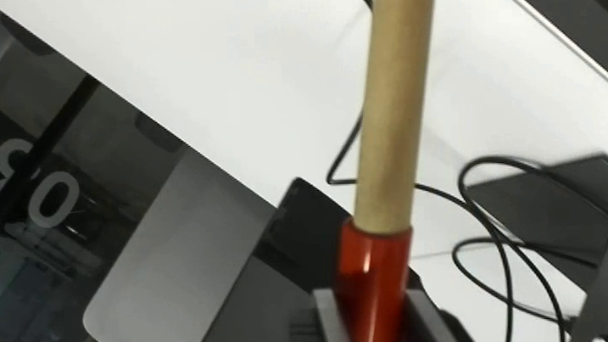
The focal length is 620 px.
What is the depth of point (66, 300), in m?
5.00
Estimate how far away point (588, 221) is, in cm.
60.7
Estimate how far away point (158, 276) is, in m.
1.41
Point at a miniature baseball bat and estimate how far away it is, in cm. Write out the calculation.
Location: (393, 92)
Endpoints: (358, 169), (415, 175)
Size in pixels = sqrt((415 - 358)^2 + (175 - 169)^2) = 57 px
Physical size: about 1.4 cm
Depth = focal length * physical size / size in pixels = 620 * 1.4 / 57 = 15.2 cm
